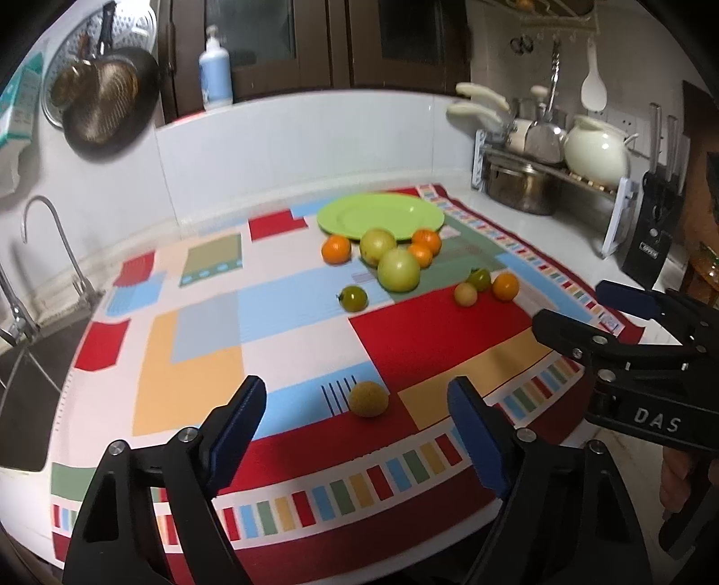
> Comparing closeness to the camera, which of these claims is accurate: the small yellow fruit at pixel column 465, row 294 is nearer or the yellowish fruit at pixel column 369, row 398 is nearer?
the yellowish fruit is nearer
> If the two were slid sideways, each keeping its distance from the camera, until they overlapped in the picture, which of the small yellow fruit at pixel column 465, row 294 or the yellowish fruit at pixel column 369, row 398 would be partly hidden?
the small yellow fruit
